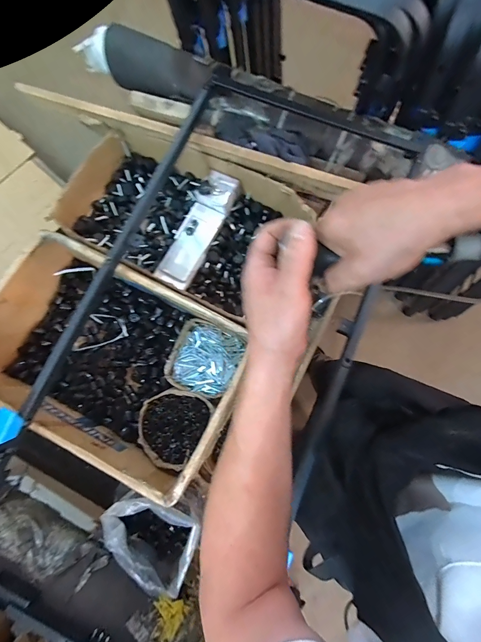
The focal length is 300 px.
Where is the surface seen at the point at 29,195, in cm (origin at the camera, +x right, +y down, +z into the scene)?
(-105.0, -62.5, 151.0)

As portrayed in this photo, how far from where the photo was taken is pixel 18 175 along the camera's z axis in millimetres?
1497

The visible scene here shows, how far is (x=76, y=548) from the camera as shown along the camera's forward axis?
528 mm

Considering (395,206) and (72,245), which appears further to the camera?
(72,245)

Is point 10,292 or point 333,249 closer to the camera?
point 333,249

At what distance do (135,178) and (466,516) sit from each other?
2.997 feet

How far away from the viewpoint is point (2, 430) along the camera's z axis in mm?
481

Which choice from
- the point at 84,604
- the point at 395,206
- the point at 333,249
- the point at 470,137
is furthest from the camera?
the point at 470,137

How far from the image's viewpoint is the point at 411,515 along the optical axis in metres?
0.297

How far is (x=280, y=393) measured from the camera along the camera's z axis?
305 mm

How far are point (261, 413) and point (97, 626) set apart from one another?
485mm

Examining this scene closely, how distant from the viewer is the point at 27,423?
52.8cm

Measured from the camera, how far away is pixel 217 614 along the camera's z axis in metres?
0.263

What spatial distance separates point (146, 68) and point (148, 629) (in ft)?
3.707

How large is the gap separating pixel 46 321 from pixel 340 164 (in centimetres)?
78.9

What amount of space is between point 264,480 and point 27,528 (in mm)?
493

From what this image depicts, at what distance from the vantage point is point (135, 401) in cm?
71.9

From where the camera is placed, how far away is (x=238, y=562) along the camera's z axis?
27.6 cm

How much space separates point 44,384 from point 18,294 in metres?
0.247

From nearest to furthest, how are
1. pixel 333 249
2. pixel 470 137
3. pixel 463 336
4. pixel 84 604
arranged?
1. pixel 333 249
2. pixel 84 604
3. pixel 470 137
4. pixel 463 336

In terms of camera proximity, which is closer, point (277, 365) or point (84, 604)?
point (277, 365)

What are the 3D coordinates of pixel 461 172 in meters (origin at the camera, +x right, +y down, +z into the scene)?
(0.170, -0.114, 0.233)

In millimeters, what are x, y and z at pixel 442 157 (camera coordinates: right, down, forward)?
(434, -352, 652)
